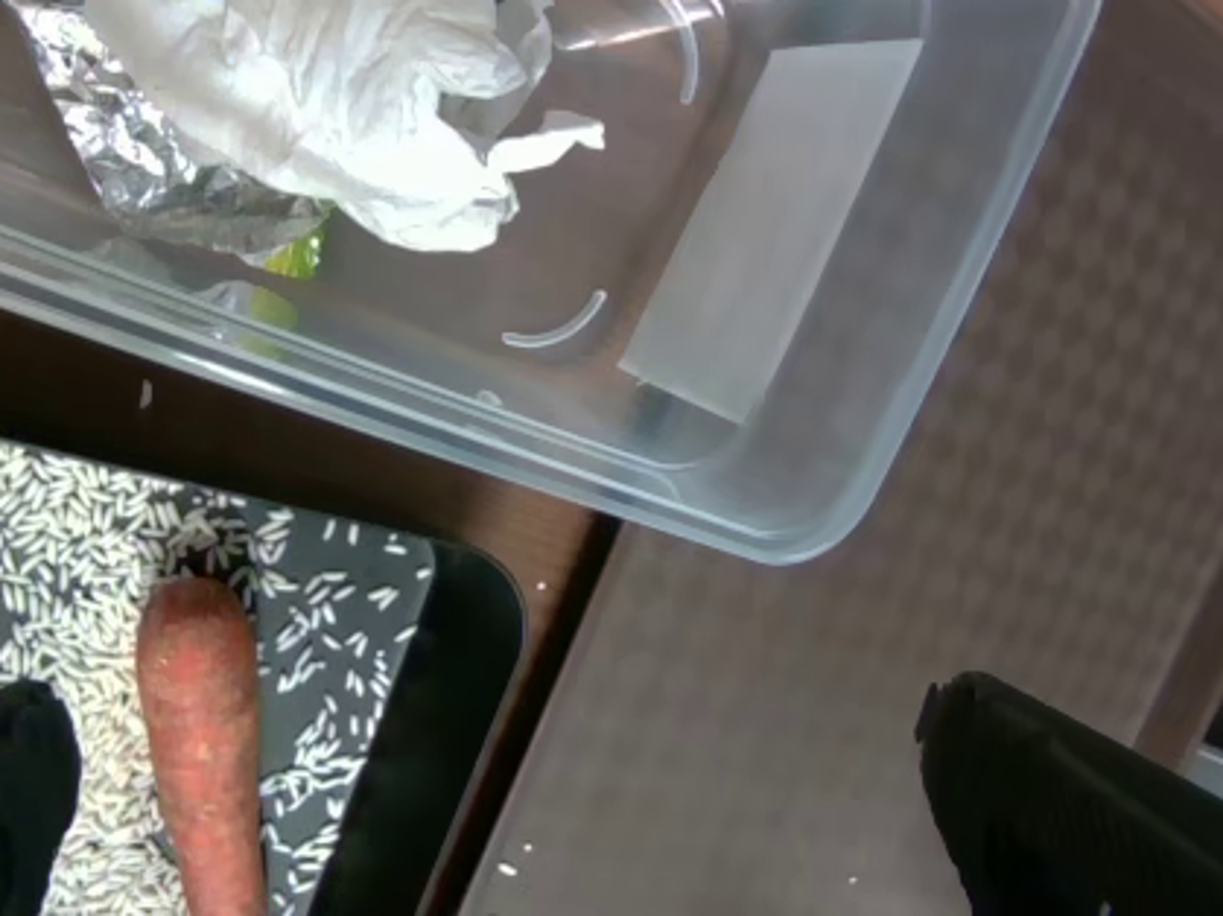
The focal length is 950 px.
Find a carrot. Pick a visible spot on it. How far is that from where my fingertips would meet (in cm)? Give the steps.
Where the fingertips would meet: at (481, 728), depth: about 9.5 cm
Carrot: at (197, 649), depth: about 21.1 cm
Ahead = object depth - fingertip depth = 21.1 - 9.5 = 11.6 cm
Right of the fingertips: about -6.5 cm
Down from the fingertips: about 2.3 cm
Straight-line distance = sqrt(ahead^2 + right^2 + down^2) = sqrt(11.6^2 + (-6.5)^2 + 2.3^2) = 13.5 cm
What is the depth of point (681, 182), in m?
0.257
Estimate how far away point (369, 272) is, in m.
0.233
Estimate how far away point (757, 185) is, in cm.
22.9
